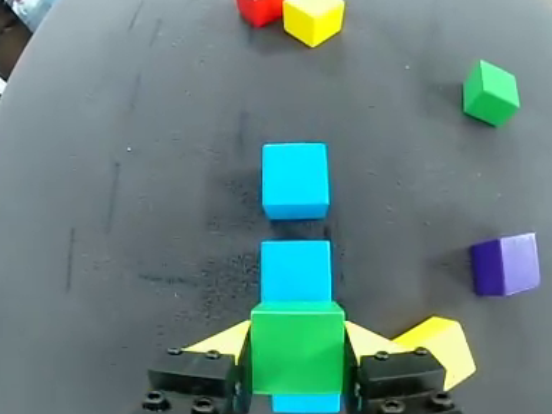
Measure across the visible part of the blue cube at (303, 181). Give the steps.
Real size ≈ 3.0 cm
Edges: (263, 181), (329, 181)
Apparent size = 329 − 263 = 66 px
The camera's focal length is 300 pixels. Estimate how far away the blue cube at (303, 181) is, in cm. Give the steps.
Depth = focal length × real size ÷ apparent size = 300 × 3.0 ÷ 66 = 13.6 cm
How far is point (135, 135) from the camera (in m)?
0.176
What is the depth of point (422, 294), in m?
0.153
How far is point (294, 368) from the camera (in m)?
0.092
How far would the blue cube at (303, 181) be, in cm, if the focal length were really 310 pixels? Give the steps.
Depth = focal length × real size ÷ apparent size = 310 × 3.0 ÷ 66 = 14.1 cm
